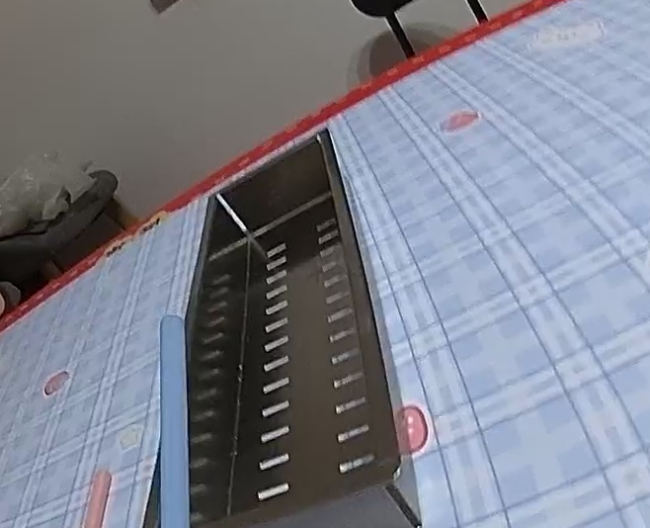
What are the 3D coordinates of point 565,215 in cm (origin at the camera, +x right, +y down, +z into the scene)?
(11.5, -2.8, 27.6)

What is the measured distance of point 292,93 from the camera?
1.274 meters

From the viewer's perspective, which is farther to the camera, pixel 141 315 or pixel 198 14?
pixel 198 14

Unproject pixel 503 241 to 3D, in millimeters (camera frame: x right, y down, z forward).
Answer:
(85, -14, 284)

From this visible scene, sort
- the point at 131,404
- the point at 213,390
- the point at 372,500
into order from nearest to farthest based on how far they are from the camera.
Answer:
the point at 372,500, the point at 213,390, the point at 131,404

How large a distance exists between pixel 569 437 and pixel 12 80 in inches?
51.76

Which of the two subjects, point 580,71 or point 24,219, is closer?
point 580,71

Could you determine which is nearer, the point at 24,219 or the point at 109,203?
the point at 24,219

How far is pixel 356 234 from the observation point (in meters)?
0.273

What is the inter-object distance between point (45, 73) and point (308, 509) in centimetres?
126.3

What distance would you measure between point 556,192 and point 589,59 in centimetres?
16.1

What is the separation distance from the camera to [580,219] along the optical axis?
0.881ft

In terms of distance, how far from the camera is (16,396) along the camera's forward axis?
1.463 ft

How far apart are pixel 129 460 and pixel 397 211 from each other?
20.5 centimetres

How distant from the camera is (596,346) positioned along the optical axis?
8.25 inches

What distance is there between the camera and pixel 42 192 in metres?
1.057

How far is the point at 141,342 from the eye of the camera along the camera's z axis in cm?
39.6

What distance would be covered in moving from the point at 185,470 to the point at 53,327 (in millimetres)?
445

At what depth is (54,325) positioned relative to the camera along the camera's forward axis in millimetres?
520

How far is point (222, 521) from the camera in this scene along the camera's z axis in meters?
0.175

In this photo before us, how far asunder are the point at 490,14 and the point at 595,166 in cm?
107.5

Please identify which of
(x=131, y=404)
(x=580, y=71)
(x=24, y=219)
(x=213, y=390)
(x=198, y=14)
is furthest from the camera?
(x=198, y=14)

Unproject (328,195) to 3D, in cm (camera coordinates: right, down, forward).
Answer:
(0.3, -4.7, 41.4)
